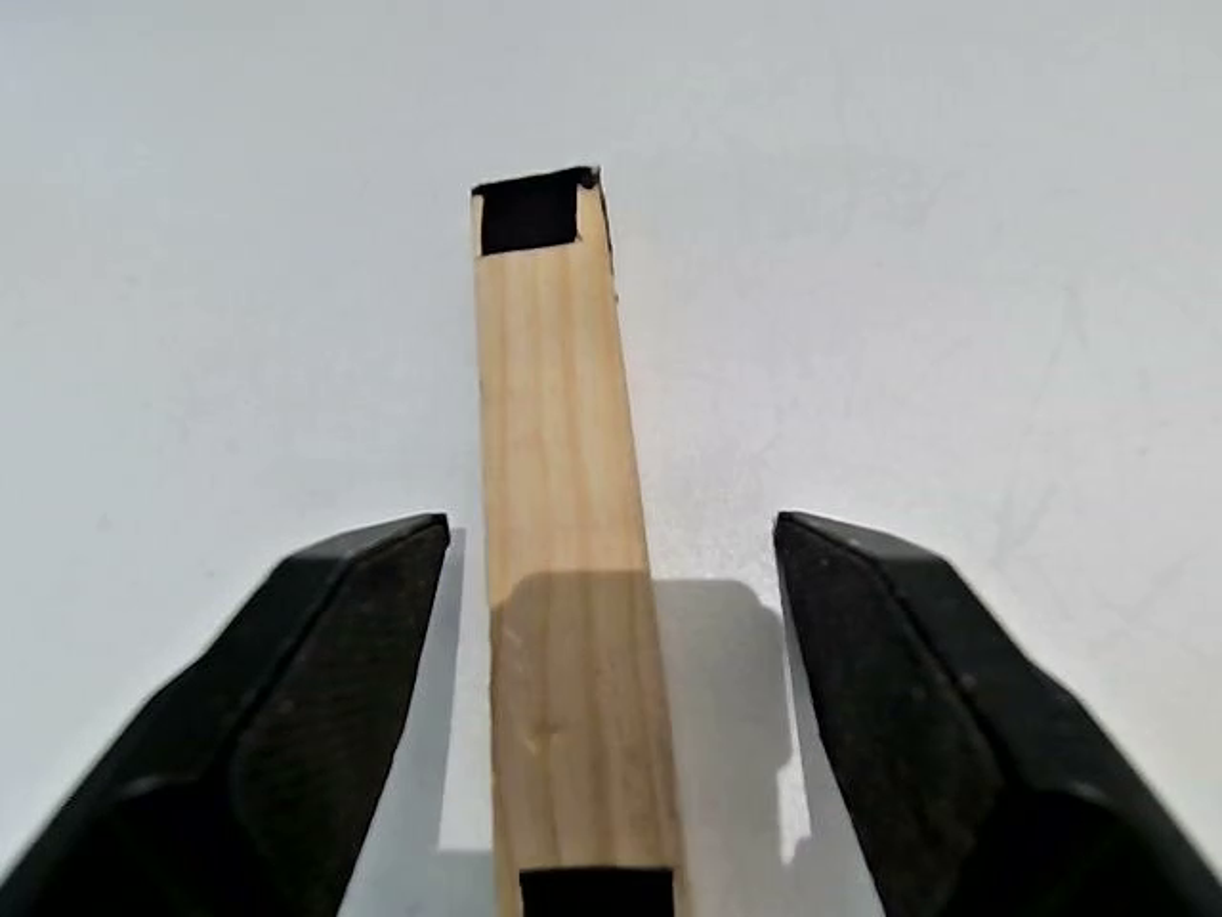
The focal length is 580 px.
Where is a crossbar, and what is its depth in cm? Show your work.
Position in the image: (552, 384)
Opposite edges: (488, 558), (643, 540)
Apparent size = sqrt((643 - 488)**2 + (558 - 540)**2) = 156 px
Real size ~ 2.6 cm
Depth = focal length * real size / apparent size = 580 * 2.6 / 156 = 9.7 cm
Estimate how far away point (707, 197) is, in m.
0.133
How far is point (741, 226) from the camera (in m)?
0.131
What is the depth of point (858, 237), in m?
0.127
